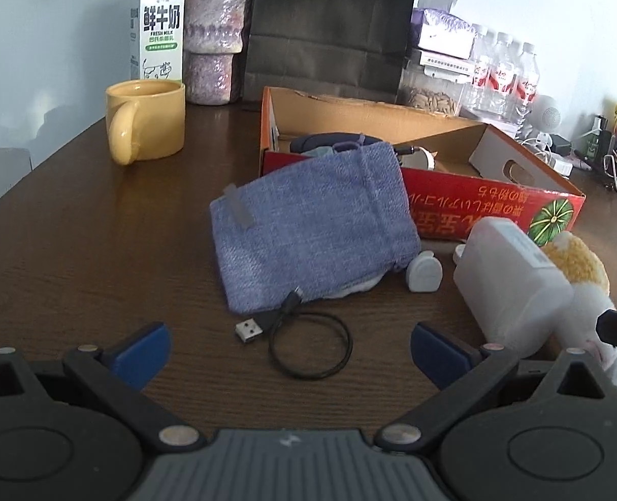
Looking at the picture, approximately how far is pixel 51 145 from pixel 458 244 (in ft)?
2.881

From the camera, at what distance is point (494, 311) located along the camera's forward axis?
0.724ft

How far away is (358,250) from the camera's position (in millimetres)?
259

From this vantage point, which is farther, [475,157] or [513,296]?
[475,157]

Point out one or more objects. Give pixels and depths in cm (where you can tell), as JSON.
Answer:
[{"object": "blue pouch", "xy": [311, 227], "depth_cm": 25.9}, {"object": "cable", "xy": [298, 340]}, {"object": "red box", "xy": [496, 202], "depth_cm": 30.4}, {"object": "carton", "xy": [156, 25], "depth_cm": 45.7}]

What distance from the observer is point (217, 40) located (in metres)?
0.520

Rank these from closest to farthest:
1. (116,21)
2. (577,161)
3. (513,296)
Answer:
(513,296) → (116,21) → (577,161)

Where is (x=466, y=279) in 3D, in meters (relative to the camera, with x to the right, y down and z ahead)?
(0.115, 0.022, 0.259)

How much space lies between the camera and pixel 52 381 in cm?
7.6

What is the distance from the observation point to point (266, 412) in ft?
0.587

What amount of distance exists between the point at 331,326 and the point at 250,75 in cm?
48.2

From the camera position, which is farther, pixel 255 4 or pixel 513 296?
pixel 255 4

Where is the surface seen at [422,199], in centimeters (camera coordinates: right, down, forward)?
(9.3, -4.0, 29.6)

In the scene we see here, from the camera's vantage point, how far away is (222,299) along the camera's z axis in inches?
9.43

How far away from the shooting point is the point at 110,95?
345 millimetres

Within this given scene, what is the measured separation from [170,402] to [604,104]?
3.422 feet

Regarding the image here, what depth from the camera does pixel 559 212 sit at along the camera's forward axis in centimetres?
31.9

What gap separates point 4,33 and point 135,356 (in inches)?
36.98
